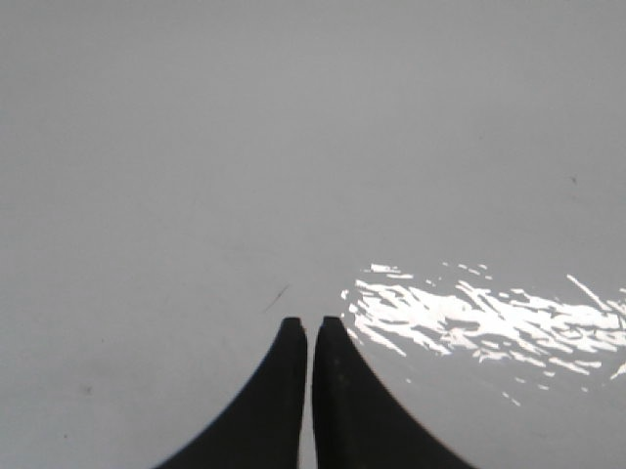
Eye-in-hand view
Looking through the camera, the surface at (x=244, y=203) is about 10.2 in away.
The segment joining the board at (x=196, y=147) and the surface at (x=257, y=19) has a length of 4.8 in.
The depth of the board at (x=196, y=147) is 11.0 in.
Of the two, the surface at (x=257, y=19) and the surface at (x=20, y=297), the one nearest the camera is the surface at (x=20, y=297).
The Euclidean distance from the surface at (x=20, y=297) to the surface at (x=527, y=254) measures 9.7 in.
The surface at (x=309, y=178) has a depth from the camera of 10.5 in.
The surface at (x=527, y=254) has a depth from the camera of 9.4 in.
